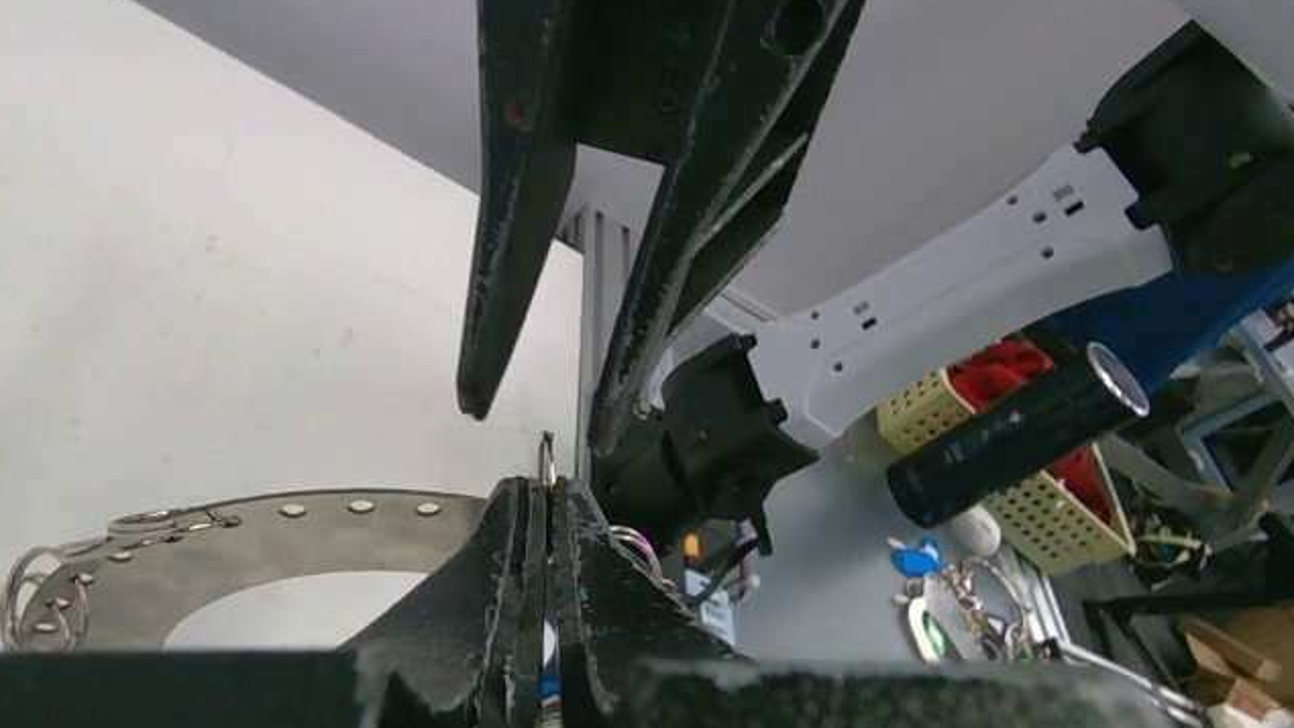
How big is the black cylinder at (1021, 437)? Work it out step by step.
True span ≈ 21.0 cm
Endpoints: (903, 509), (1128, 373)
Span in pixels = √((1128 − 903)² + (509 − 373)²) = 263 px
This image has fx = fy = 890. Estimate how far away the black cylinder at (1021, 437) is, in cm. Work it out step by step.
Depth = focal length × true span / span in pixels = 890 × 21.0 / 263 = 71.1 cm
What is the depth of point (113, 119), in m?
0.521
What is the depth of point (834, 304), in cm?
47.7
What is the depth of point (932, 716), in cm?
3.2
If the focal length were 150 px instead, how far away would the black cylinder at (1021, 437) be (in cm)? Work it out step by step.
Depth = focal length × true span / span in pixels = 150 × 21.0 / 263 = 12.0 cm
